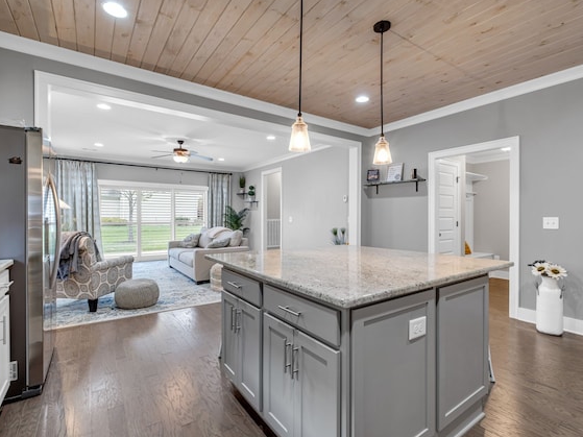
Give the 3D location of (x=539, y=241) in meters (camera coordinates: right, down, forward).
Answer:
(2.69, 0.25, 3.28)

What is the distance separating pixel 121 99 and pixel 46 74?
583mm

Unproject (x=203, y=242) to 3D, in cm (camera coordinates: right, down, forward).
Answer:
(-185, 51, 638)

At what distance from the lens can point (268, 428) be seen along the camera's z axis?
1.74 metres

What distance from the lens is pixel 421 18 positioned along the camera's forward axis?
7.28ft

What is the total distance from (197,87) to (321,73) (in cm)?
138

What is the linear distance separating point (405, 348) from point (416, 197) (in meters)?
3.47

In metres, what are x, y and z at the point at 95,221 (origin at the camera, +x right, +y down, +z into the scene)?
(-4.59, 0.07, 7.08)

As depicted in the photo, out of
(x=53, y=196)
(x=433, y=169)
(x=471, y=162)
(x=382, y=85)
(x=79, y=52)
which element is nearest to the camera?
(x=53, y=196)

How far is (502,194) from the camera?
6087mm

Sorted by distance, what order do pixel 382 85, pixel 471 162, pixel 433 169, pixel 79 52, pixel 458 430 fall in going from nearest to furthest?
pixel 458 430 → pixel 79 52 → pixel 382 85 → pixel 433 169 → pixel 471 162

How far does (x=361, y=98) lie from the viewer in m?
3.74

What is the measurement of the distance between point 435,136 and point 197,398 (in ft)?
13.6

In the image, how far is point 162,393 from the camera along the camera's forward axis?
2.08 meters

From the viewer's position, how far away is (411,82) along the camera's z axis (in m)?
3.30

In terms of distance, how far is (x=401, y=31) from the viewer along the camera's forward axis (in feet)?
7.82

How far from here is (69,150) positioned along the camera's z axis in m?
6.48

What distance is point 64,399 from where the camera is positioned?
2.01 metres

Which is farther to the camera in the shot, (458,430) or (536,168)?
(536,168)

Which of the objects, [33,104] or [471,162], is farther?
[471,162]

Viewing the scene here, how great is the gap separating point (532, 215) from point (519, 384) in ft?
6.43

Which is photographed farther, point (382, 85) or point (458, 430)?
point (382, 85)

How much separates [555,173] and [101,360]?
4.69 metres
